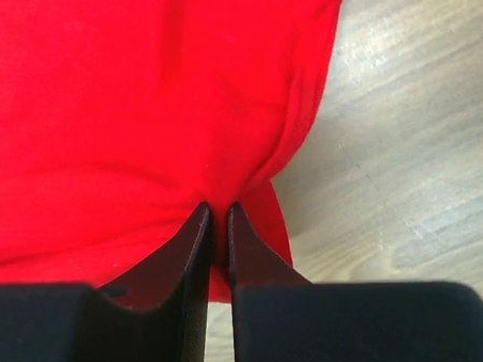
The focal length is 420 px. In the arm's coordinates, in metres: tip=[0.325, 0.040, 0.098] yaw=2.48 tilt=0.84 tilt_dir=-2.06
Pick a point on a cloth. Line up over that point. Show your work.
Cloth: pixel (96, 59)
Where the gripper would land: (252, 185)
Error right in the picture ≈ -0.088 m
Error up in the picture ≈ 0.071 m
Picture right, in the arm's axes = (cos(yaw), sin(yaw)) = (cos(2.48), sin(2.48)) = (-0.789, 0.614)
Picture up, in the arm's axes = (-sin(yaw), cos(yaw)) = (-0.614, -0.789)
Move = error right × picture right + error up × picture up = -0.088 × (-0.789, 0.614) + 0.071 × (-0.614, -0.789) = (0.026, -0.110) m
New position = tip + move = (0.325, 0.040) + (0.026, -0.110) = (0.351, -0.070) m
Length of the move = √(0.026² + (-0.110)²) = 0.113 m
Lined up already (within 0.02 m)? 0.113 ≥ 0.02, so no
